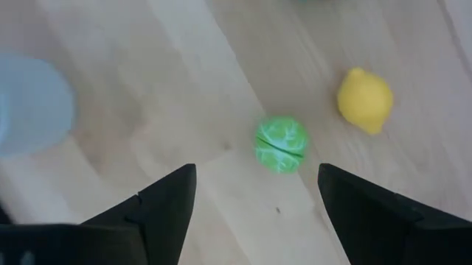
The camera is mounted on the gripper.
Which way, left or right in the camera's view, would the yellow lemon move if kicked on the side turned away from the green round produce? left
Suppose the yellow lemon was accidentally set down in the green round produce's spot. To return it, should it go left or right in this view? right
